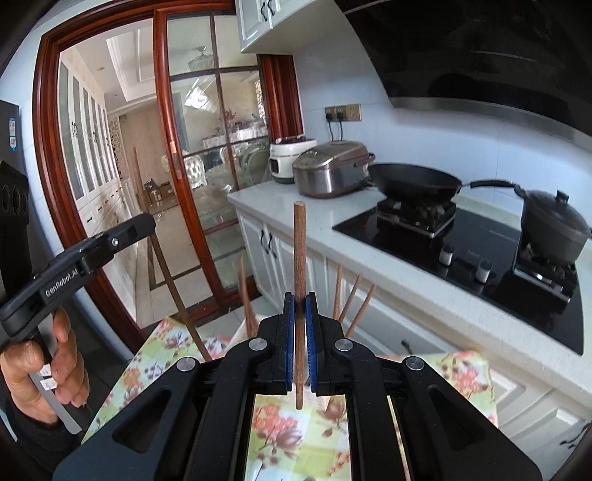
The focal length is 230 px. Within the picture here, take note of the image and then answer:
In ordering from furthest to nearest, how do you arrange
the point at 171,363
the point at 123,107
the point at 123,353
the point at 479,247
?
1. the point at 123,107
2. the point at 123,353
3. the point at 479,247
4. the point at 171,363

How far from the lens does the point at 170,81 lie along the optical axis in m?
0.876

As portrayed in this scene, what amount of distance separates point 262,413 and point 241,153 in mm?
1376

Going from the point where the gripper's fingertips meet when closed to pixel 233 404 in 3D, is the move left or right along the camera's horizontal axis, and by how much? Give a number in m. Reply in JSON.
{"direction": "left", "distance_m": 0.019}

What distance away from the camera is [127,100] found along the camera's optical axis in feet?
8.860

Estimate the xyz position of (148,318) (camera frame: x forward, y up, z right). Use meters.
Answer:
(1.498, -0.601, -1.211)

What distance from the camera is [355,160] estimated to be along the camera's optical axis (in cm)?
86.8

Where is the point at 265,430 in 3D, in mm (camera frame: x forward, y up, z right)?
(287, -312, -54)

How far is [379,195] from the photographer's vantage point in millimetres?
891

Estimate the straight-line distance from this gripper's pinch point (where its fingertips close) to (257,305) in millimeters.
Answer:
1489

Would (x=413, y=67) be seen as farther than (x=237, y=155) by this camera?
No

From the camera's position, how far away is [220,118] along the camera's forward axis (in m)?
1.161

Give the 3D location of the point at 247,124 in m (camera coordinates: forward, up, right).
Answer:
(1.282, 0.766, -0.319)

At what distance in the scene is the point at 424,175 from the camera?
673 mm

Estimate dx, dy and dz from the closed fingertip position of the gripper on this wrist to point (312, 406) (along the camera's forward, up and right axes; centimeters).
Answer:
(18.3, -23.4, 2.4)

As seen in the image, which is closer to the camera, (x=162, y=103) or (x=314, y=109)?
(x=162, y=103)

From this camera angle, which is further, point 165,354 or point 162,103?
point 162,103

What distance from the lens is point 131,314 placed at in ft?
4.507

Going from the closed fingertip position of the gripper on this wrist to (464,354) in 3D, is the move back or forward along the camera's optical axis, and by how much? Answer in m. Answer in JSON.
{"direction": "forward", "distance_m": 0.202}

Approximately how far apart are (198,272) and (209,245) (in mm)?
747

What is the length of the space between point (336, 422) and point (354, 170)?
0.864 metres

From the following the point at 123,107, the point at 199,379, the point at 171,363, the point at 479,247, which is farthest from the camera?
the point at 123,107

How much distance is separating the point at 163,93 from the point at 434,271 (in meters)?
1.396

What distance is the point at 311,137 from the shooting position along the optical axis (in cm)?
132.6

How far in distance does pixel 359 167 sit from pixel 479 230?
541 millimetres

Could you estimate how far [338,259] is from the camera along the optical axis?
58.6cm

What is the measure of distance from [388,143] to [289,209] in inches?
22.17
